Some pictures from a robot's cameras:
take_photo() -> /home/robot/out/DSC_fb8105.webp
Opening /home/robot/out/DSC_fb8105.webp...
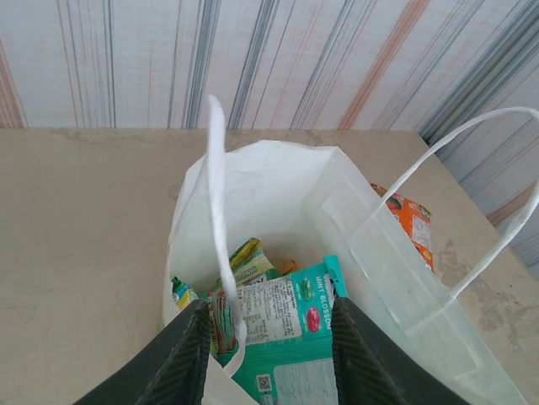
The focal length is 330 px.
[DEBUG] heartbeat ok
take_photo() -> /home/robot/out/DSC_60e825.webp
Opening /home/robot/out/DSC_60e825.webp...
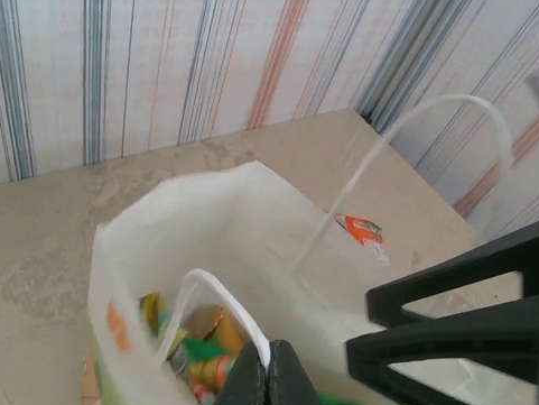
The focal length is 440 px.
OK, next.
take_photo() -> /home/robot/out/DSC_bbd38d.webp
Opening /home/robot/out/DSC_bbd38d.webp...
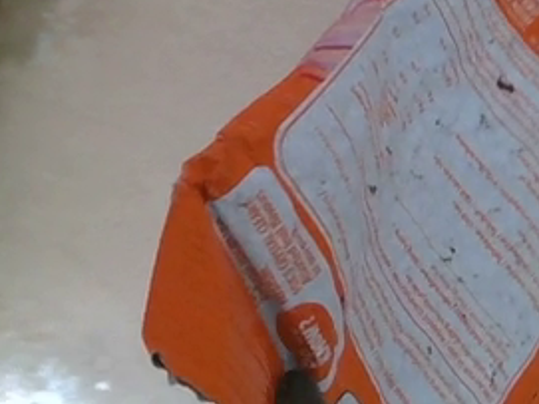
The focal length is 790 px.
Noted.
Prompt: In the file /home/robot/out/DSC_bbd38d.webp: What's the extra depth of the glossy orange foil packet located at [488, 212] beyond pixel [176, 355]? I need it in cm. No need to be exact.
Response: 5

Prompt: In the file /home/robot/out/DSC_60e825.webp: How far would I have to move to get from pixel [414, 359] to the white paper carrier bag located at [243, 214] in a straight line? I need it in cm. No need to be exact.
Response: 17

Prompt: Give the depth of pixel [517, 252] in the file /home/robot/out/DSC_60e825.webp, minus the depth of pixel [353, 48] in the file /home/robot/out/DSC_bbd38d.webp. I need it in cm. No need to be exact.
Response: 6

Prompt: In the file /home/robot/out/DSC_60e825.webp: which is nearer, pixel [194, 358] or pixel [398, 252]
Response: pixel [194, 358]

